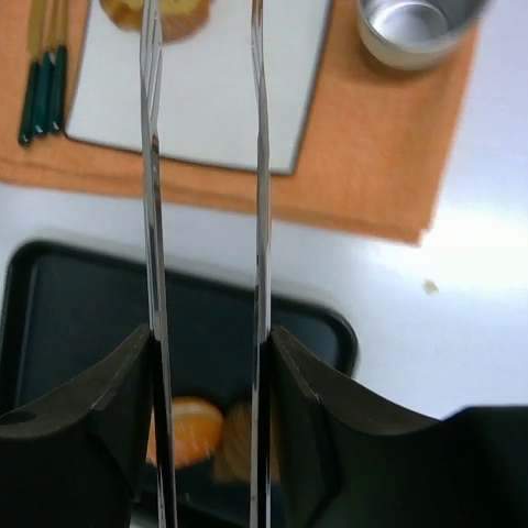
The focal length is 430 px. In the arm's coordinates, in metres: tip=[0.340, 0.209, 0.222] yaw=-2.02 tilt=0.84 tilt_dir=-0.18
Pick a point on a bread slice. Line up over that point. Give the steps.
Bread slice: pixel (184, 17)
Going straight down, the gripper lands at: (289, 278)
Error right in the picture ≈ -0.082 m
Error up in the picture ≈ 0.217 m
Picture right, in the arm's axes = (cos(yaw), sin(yaw)) = (cos(-2.02), sin(-2.02)) = (-0.434, -0.901)
Picture up, in the arm's axes = (-sin(yaw), cos(yaw)) = (0.901, -0.434)
Move = error right * picture right + error up * picture up = -0.082 * (-0.434, -0.901) + 0.217 * (0.901, -0.434) = (0.231, -0.020) m
Target = tip + move = (0.340, 0.209) + (0.231, -0.020) = (0.571, 0.189) m
Distance to move = sqrt(0.231^2 + (-0.020)^2) = 0.232 m
Lined up before the move (within 0.02 m)? 0.232 >= 0.02, so no
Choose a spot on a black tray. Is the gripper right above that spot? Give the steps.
Black tray: pixel (74, 303)
Going straight down, the gripper lands at: (289, 278)
Error right in the picture ≈ -0.216 m
Error up in the picture ≈ -0.030 m
Picture right, in the arm's axes = (cos(yaw), sin(yaw)) = (cos(-2.02), sin(-2.02)) = (-0.434, -0.901)
Picture up, in the arm's axes = (-sin(yaw), cos(yaw)) = (0.901, -0.434)
Move = error right * picture right + error up * picture up = -0.216 * (-0.434, -0.901) + (-0.030) * (0.901, -0.434) = (0.067, 0.208) m
Target = tip + move = (0.340, 0.209) + (0.067, 0.208) = (0.407, 0.417) m
Distance to move = sqrt(0.067^2 + 0.208^2) = 0.219 m
Lined up (within 0.02 m)? 0.219 >= 0.02, so no
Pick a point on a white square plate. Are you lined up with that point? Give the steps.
White square plate: pixel (208, 103)
Going straight down, the gripper lands at: (289, 278)
Error right in the picture ≈ -0.068 m
Error up in the picture ≈ 0.149 m
Picture right, in the arm's axes = (cos(yaw), sin(yaw)) = (cos(-2.02), sin(-2.02)) = (-0.434, -0.901)
Picture up, in the arm's axes = (-sin(yaw), cos(yaw)) = (0.901, -0.434)
Move = error right * picture right + error up * picture up = -0.068 * (-0.434, -0.901) + 0.149 * (0.901, -0.434) = (0.164, -0.003) m
Target = tip + move = (0.340, 0.209) + (0.164, -0.003) = (0.504, 0.206) m
Distance to move = sqrt(0.164^2 + (-0.003)^2) = 0.164 m
Lined up (within 0.02 m)? 0.164 >= 0.02, so no
